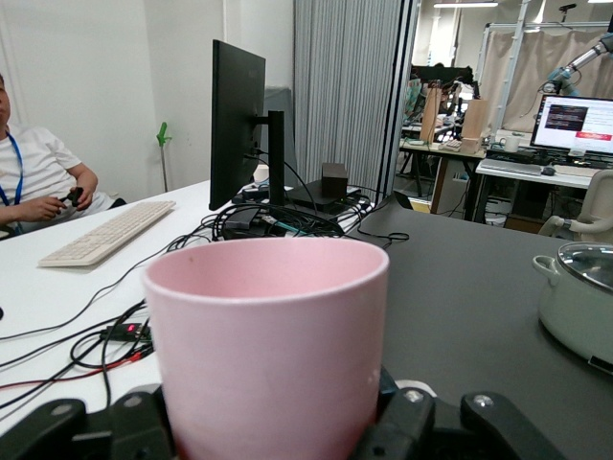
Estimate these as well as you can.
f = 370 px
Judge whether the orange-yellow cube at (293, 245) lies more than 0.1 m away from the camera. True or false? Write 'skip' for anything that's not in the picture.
skip
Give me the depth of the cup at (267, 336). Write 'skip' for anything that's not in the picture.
Looks like 0.080 m.
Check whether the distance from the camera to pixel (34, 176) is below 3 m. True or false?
True.
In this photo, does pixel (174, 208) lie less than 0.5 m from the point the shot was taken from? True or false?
False.
